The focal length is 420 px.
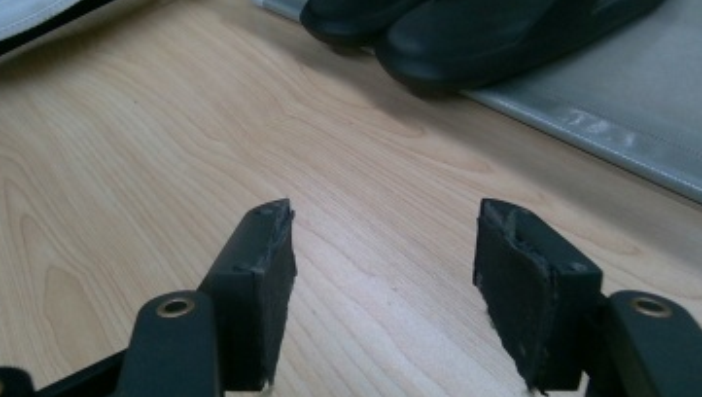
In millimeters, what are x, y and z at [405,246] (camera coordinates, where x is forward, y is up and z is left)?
(222, -25, -29)

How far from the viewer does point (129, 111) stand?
339 millimetres

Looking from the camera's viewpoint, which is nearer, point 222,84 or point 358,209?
point 358,209

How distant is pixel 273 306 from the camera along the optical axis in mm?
79

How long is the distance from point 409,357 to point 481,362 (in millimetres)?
31

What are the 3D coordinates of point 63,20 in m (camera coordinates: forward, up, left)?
(0.459, 0.193, 0.311)

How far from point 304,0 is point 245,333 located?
0.387 meters

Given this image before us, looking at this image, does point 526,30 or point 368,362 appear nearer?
point 368,362

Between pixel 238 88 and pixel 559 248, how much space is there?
303 mm

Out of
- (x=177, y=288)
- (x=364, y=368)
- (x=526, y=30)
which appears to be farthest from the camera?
(x=526, y=30)

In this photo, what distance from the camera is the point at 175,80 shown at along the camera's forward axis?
0.357 metres

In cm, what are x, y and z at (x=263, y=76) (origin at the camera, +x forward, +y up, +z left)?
(34.0, 9.7, 7.0)

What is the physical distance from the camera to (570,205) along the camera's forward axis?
222 mm

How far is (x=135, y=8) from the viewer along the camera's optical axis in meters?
0.459

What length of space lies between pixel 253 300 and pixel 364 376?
5.09 inches

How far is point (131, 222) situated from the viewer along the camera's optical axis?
0.263 metres

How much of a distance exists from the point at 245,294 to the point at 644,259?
20.1 cm

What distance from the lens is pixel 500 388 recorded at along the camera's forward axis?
17.2cm

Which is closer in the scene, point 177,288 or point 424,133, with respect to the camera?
point 177,288

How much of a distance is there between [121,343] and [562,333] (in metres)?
0.213

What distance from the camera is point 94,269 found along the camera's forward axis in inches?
9.61

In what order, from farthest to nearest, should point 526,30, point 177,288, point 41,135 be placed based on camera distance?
point 41,135 → point 526,30 → point 177,288

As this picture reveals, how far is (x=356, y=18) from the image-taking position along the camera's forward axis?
1.003ft
